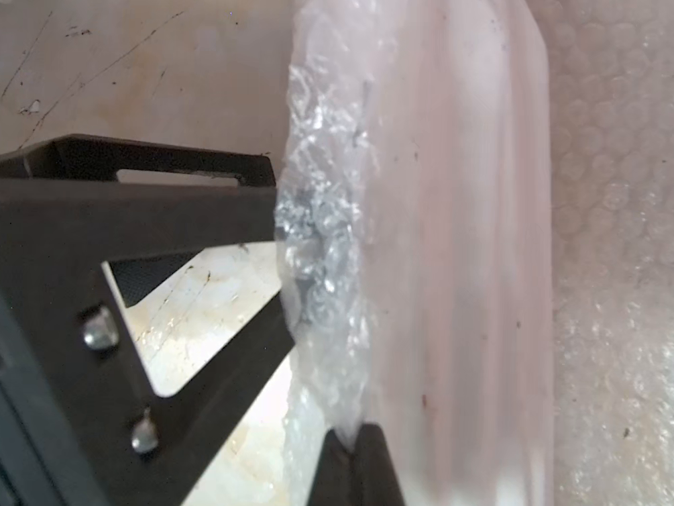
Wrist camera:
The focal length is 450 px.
estimated 3D distance, the spot at (365, 415) to the spot at (26, 229) ... 6.8 cm
the spot at (365, 415) depth value ... 9.2 cm
measured distance the spot at (142, 424) to the spot at (49, 337) ... 2.3 cm
range the spot at (577, 158) to the spot at (182, 484) ... 16.6 cm
the spot at (142, 424) camera depth ... 8.9 cm
the spot at (26, 229) camera distance ... 7.4 cm
measured depth of the spot at (182, 484) ... 9.4 cm
